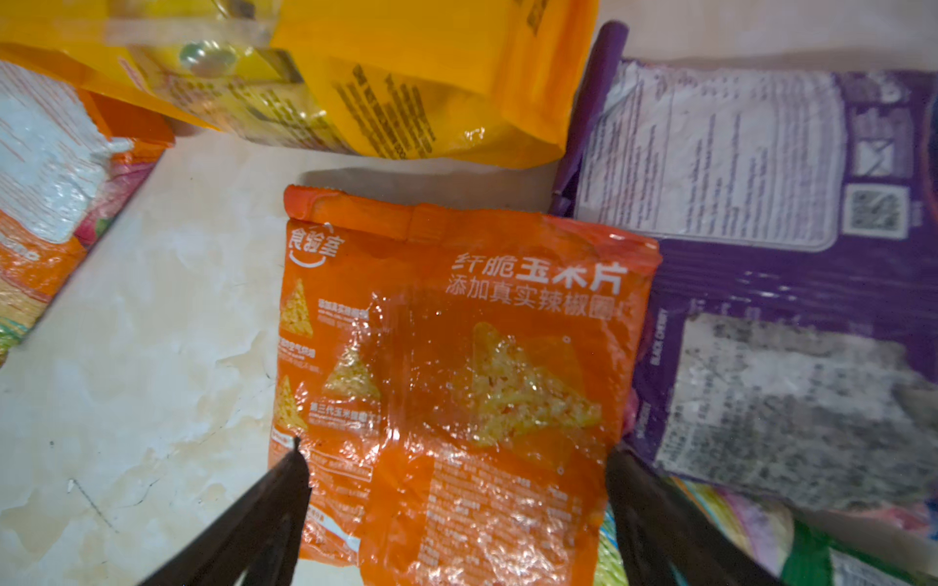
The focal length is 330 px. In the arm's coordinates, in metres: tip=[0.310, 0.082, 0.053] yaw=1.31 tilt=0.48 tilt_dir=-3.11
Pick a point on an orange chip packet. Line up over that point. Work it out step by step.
Orange chip packet: pixel (460, 324)
Going straight down, the gripper lands at: (453, 456)
Gap right in the picture: about 0.002 m
Gap up in the picture: about 0.038 m
Picture right, in the arm's axes = (cos(yaw), sin(yaw)) = (cos(1.31), sin(1.31)) = (0.258, 0.966)
Picture up, in the arm's axes = (-sin(yaw), cos(yaw)) = (-0.966, 0.258)
Move = gap right * picture right + gap up * picture up = 0.002 * (0.258, 0.966) + 0.038 * (-0.966, 0.258) = (-0.036, 0.012) m
Target = tip + move = (0.310, 0.082) + (-0.036, 0.012) = (0.274, 0.094) m
Distance to move = sqrt((-0.036)^2 + 0.012^2) = 0.038 m
Lined up before moving (within 0.02 m)? 0.038 >= 0.02, so no
